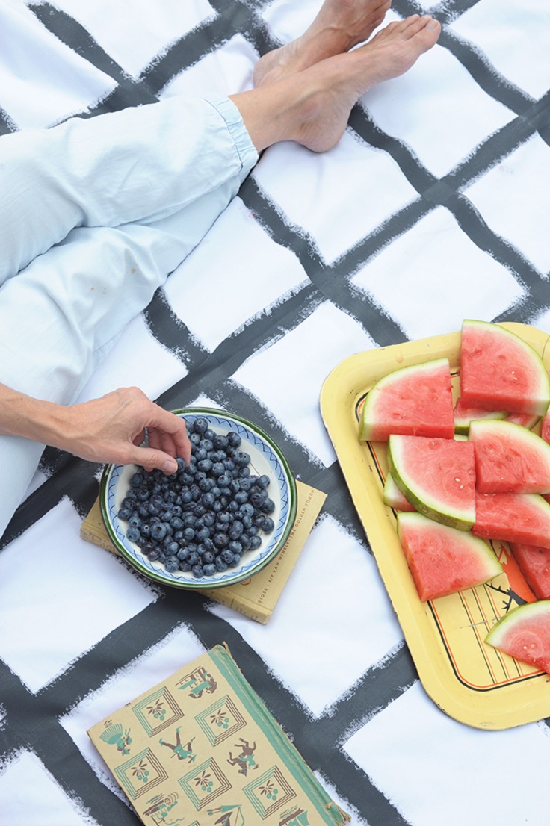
<question>The vintage book at (255, 585) from the point at (478, 178), distance, in m? Leave out the unit.</question>
<answer>0.512</answer>
<question>The watermelon slice at (443, 556) from the blue and white patterned bowl at (257, 467), distance, in m? Leave out the unit.</question>
<answer>0.195</answer>
<question>The bowl of blueberries at (204, 506) from the point at (473, 441), distance, in m? Leave out the unit.</question>
<answer>0.268</answer>
<question>The point at (445, 523) from the point at (87, 1), distance, in m? Leave out the unit.</question>
<answer>0.685</answer>
<question>Estimate the distance from the camera to the bowl of blueberries at (204, 506). (Unit: m) Leave out the unit.</question>
<answer>1.087</answer>
<question>What is the distance between the camera and the vintage book at (255, 585), in m? Leave out the unit.</question>
<answer>1.105</answer>
